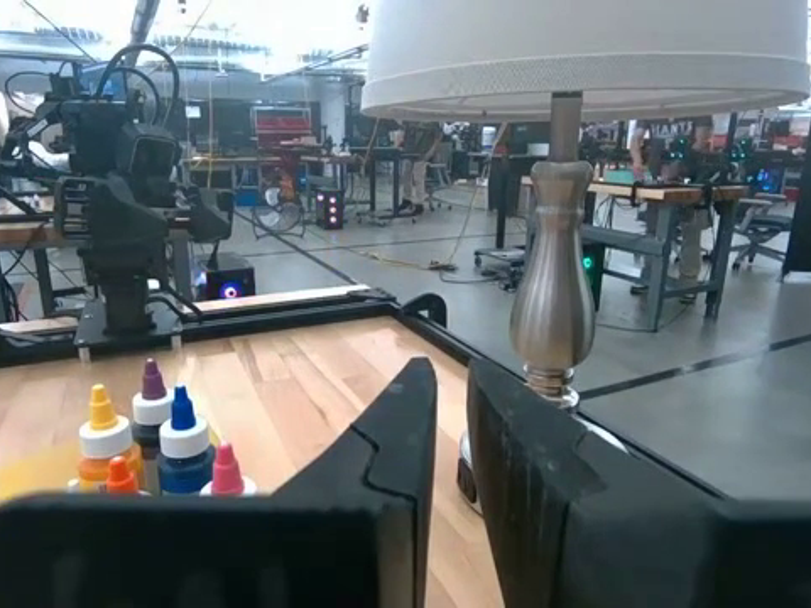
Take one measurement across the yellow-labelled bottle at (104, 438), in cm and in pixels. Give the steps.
Actual span ≈ 2.8 cm
Edge pixels: (80, 438), (130, 438)
Span in pixels = 130 − 80 = 50 px
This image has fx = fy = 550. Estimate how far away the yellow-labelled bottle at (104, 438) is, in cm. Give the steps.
Distance from the camera = focal length × actual span / span in pixels = 550 × 2.8 / 50 = 30.8 cm
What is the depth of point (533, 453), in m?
0.07
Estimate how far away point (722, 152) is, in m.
4.06
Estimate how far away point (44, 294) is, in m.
2.53
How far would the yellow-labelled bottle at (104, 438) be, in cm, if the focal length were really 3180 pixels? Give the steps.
Distance from the camera = focal length × actual span / span in pixels = 3180 × 2.8 / 50 = 178.1 cm
